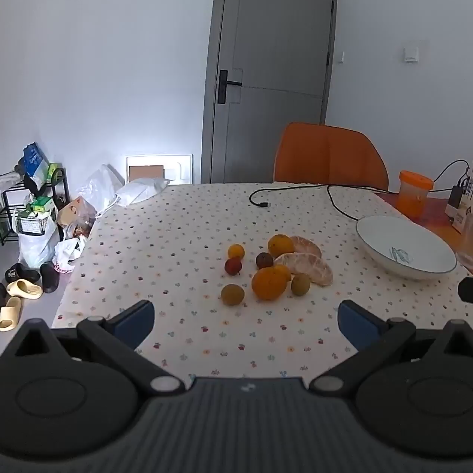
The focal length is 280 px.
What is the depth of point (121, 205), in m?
0.551
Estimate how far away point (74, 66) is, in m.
1.299
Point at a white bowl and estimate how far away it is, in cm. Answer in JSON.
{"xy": [401, 245], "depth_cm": 49.2}
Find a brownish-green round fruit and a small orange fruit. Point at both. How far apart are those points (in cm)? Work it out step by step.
Brownish-green round fruit: at (232, 294), depth ≈ 32.7 cm
Small orange fruit: at (268, 284), depth ≈ 33.3 cm
Gap across the image ≈ 4.4 cm
Depth gap = 33.3 - 32.7 = 0.6 cm
Distance = sqrt(gap across the image^2 + depth gap^2) = sqrt(4.4^2 + 0.6^2) = 4.4 cm
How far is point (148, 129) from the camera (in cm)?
166.5
